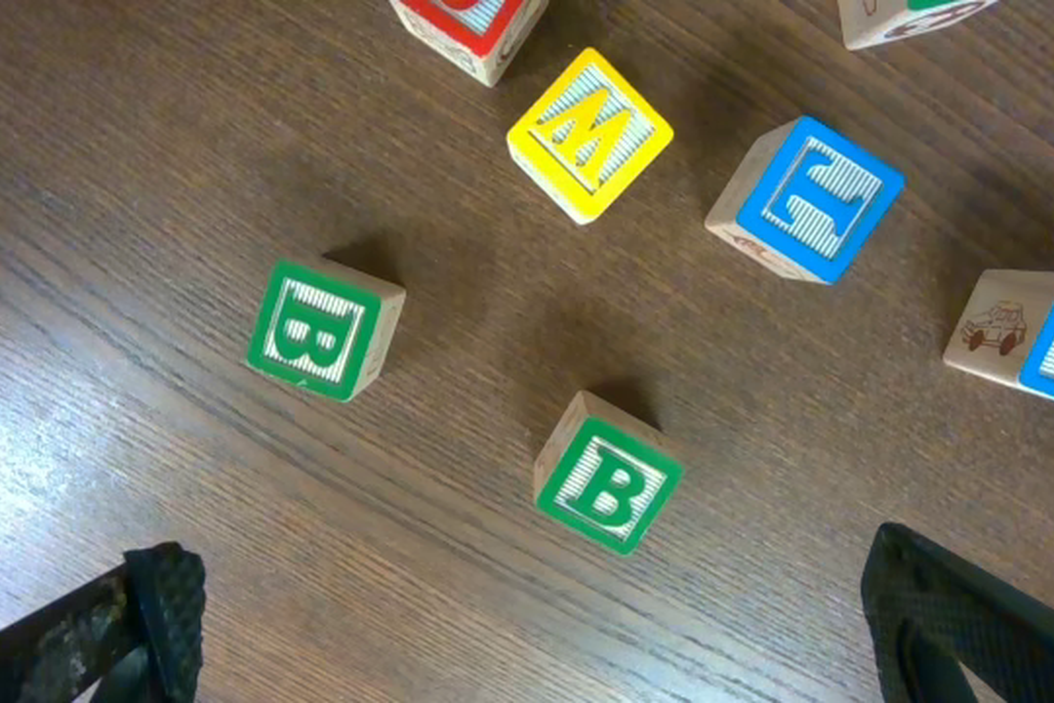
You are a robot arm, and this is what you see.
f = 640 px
> If a vertical line swept across the image from left to right, which would it hit last: the blue block seen at (x=814, y=207) or the yellow-faced wooden cube seen at (x=588, y=135)?
the blue block
> If you index the photo as a matrix with rows counted from the top, does the green block seen at (x=328, y=315) sit in a later row than the blue block seen at (x=814, y=207)?
yes
> Which appears later when sweeping across the photo from right to left, the yellow-faced wooden cube seen at (x=588, y=135) or the blue block seen at (x=814, y=207)?
the yellow-faced wooden cube
